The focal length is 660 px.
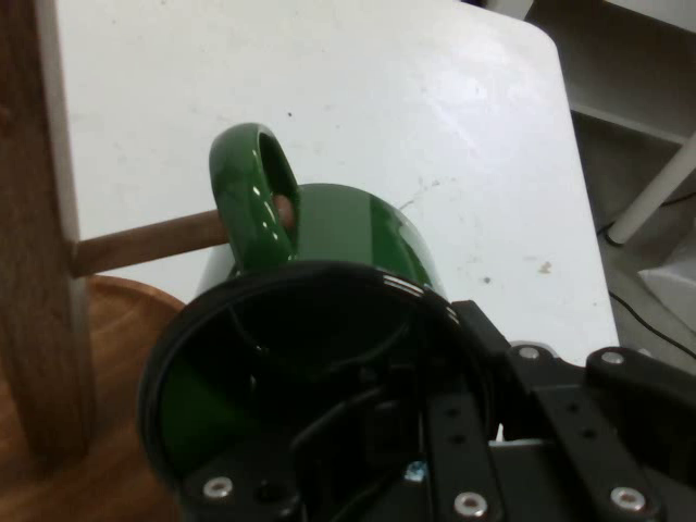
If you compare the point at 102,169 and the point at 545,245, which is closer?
the point at 102,169

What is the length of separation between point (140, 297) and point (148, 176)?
0.304 feet

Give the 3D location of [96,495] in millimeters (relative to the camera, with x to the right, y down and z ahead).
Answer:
(-101, 94, 265)

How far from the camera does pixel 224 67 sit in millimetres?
456

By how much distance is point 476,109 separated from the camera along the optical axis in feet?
1.67

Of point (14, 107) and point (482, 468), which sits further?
point (14, 107)

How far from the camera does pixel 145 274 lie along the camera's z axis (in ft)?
1.13

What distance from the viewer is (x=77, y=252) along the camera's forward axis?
20.1 cm

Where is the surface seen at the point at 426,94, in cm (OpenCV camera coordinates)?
(6.0, -12.7, 50.2)

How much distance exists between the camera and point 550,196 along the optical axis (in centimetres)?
47.2

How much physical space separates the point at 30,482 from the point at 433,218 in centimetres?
27.1

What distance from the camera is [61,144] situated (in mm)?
175

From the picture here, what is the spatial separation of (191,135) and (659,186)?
1.00 metres

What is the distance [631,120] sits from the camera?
3.793 feet

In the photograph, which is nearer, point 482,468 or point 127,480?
point 482,468

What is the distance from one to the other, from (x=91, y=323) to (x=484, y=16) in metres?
0.45

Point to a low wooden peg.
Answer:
[143,245]

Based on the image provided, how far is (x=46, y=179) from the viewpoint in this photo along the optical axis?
0.17m

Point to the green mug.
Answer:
[359, 233]
